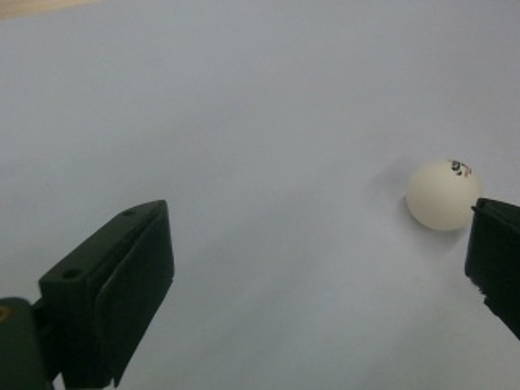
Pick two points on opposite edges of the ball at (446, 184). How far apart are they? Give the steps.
Real span ≈ 3.8 cm
Endpoints: (427, 226), (457, 161)
Apparent span = √((457 − 427)² + (226 − 161)²) = 72 px
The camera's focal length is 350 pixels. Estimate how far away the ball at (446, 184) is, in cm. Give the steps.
Depth = focal length × real span ÷ apparent span = 350 × 3.8 ÷ 72 = 18.5 cm
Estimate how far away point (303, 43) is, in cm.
28.2
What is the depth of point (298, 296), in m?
0.172
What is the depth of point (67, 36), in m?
0.241
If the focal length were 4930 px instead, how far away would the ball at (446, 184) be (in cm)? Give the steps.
Depth = focal length × real span ÷ apparent span = 4930 × 3.8 ÷ 72 = 260.2 cm
